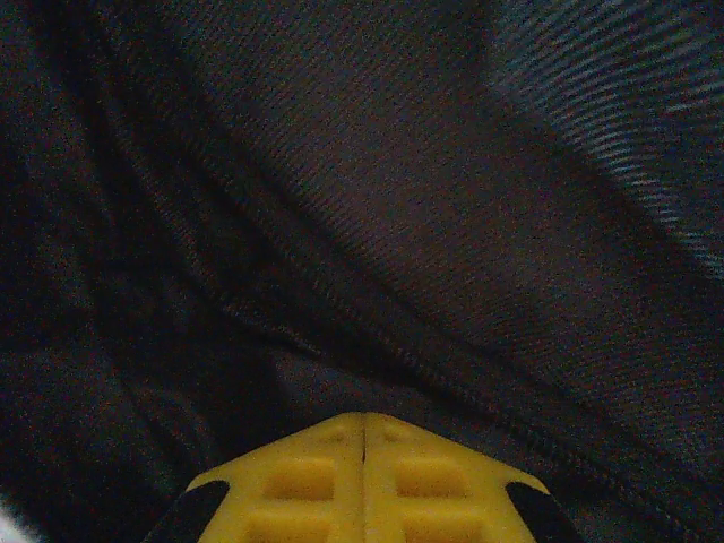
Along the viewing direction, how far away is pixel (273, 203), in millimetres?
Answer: Somewhere near 96 millimetres.
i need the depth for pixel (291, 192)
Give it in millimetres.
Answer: It's 94 millimetres away.
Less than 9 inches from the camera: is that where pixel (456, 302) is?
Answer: Yes
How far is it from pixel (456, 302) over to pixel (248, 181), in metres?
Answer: 0.052 metres or so.
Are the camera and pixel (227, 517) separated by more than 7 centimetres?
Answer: No
